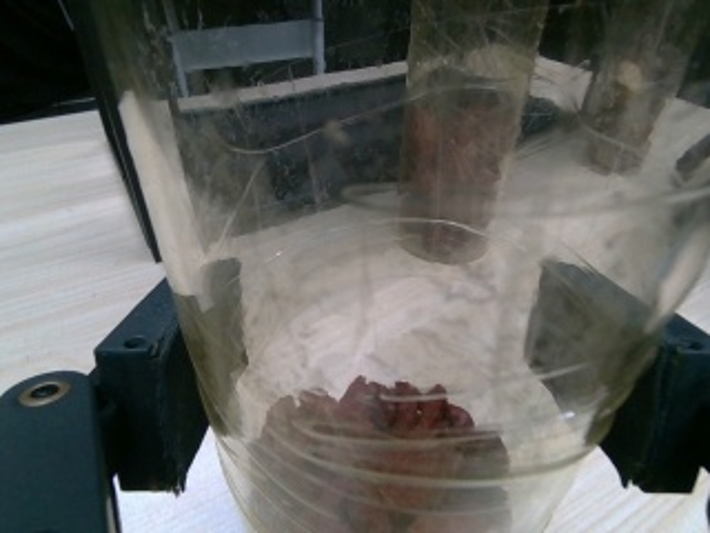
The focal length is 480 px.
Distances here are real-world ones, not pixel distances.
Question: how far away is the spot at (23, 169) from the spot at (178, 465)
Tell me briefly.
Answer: It's about 397 mm.

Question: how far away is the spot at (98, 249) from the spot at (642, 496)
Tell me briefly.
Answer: It's about 302 mm.

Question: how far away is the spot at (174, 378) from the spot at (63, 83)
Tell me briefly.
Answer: It's about 2569 mm.

